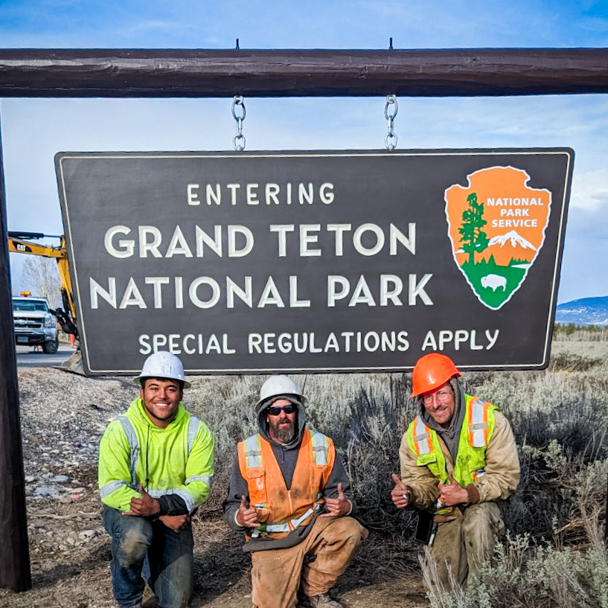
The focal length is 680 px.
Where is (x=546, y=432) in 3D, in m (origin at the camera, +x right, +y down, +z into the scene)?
(2.36, 1.25, 6.56)

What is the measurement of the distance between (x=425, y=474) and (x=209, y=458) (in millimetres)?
1327

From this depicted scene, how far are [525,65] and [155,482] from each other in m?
3.30

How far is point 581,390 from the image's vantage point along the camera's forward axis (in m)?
9.32

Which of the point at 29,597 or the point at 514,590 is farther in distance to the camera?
the point at 29,597

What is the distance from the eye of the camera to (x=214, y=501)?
6.15 metres

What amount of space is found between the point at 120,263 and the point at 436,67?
2.22 meters

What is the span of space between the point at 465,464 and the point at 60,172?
3.04 meters

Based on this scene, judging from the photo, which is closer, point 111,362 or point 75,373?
point 111,362

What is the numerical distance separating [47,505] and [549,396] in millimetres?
5907

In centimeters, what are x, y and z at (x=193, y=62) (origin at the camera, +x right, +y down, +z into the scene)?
(-64, -139, 401)

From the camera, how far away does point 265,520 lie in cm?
407

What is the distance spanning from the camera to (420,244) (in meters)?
4.28

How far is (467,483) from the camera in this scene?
4138mm

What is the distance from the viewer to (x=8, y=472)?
4.13 m

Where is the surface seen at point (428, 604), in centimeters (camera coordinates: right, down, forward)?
(76, 183, 406)

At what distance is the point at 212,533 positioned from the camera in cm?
548

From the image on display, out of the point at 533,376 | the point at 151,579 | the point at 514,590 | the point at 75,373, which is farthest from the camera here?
the point at 75,373

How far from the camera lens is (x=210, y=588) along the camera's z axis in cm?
445

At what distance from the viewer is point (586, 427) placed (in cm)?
659

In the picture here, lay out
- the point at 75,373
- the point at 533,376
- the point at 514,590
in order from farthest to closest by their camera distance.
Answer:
the point at 75,373 > the point at 533,376 > the point at 514,590

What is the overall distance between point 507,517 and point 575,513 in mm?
660
